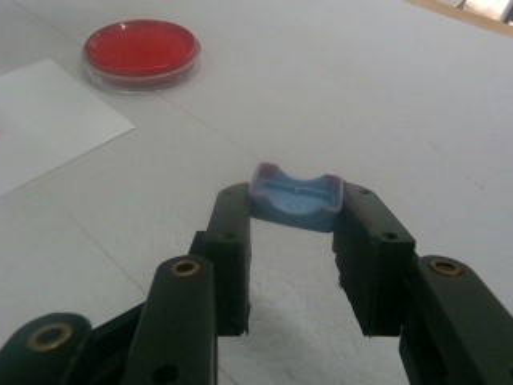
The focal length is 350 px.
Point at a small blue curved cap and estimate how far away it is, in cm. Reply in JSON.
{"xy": [298, 204], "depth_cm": 8.2}
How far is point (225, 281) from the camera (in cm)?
6.7
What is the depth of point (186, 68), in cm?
23.4
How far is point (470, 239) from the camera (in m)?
0.170
